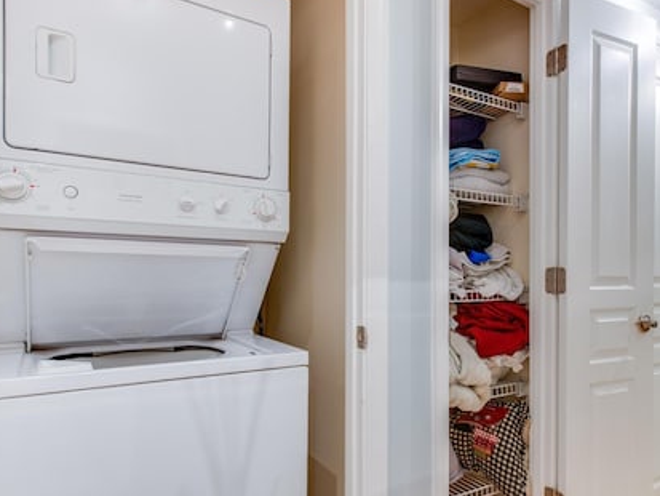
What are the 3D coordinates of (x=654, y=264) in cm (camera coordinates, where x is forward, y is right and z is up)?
(197, 141, -7)

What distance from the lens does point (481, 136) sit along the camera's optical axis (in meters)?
2.09

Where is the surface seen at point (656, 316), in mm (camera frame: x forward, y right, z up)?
(1974, 1432, -296)

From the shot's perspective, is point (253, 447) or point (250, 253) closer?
point (253, 447)

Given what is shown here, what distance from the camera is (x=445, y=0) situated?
1.41 metres

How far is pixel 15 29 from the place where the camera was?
1154mm

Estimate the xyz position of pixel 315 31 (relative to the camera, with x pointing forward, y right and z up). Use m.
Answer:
(1.73, -0.04, 0.73)

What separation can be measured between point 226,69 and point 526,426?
1.57 meters

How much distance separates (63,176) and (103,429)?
0.56 meters

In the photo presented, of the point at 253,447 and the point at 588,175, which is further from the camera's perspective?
the point at 588,175

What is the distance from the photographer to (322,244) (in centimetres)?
162

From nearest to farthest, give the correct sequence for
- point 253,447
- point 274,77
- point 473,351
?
point 253,447 < point 274,77 < point 473,351

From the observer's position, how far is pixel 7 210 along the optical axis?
1145 mm

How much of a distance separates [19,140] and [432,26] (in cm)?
105

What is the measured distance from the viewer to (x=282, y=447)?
47.8 inches

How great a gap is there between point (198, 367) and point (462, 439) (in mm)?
1196

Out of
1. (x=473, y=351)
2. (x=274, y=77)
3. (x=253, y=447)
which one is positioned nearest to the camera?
(x=253, y=447)

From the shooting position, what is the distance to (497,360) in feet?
5.67

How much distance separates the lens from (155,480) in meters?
1.08

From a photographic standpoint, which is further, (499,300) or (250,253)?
(499,300)

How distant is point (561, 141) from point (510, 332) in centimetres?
71

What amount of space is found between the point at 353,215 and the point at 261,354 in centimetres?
43

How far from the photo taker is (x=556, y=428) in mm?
1633
